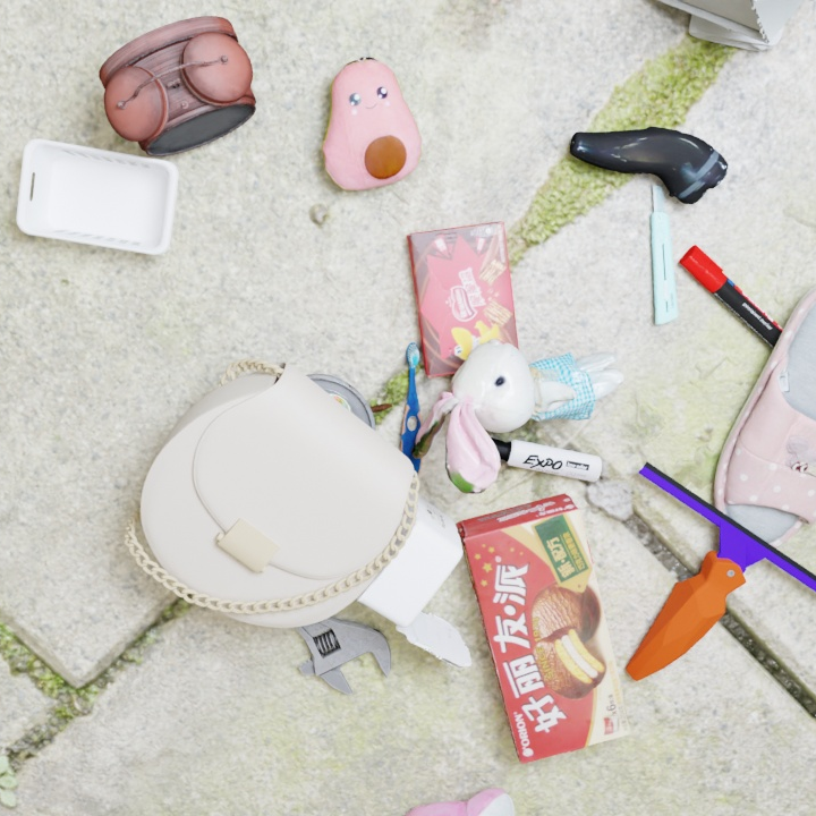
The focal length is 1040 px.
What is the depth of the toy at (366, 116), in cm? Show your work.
Edges: (371, 58), (371, 189)
True size across the view ≈ 11.5 cm
Size in pixels = 189 - 58 = 131 px
Depth = focal length · true size / size in pixels = 1040 · 11.5 / 131 = 91.3 cm
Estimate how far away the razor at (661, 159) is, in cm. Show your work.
Edges: (577, 132), (712, 187)
True size across the view ≈ 13.1 cm
Size in pixels = √((712 - 577)² + (187 - 132)²) = 146 px
Depth = focal length · true size / size in pixels = 1040 · 13.1 / 146 = 93.3 cm
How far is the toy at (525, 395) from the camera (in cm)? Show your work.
Edges: (416, 455), (622, 376)
True size across the view ≈ 19.6 cm
Size in pixels = √((622 - 416)² + (455 - 376)²) = 221 px
Depth = focal length · true size / size in pixels = 1040 · 19.6 / 221 = 92.2 cm
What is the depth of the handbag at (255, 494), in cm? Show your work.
Edges: (339, 403), (184, 600)
True size across the view ≈ 21.8 cm
Size in pixels = √((339 - 184)² + (600 - 403)²) = 251 px
Depth = focal length · true size / size in pixels = 1040 · 21.8 / 251 = 90.3 cm
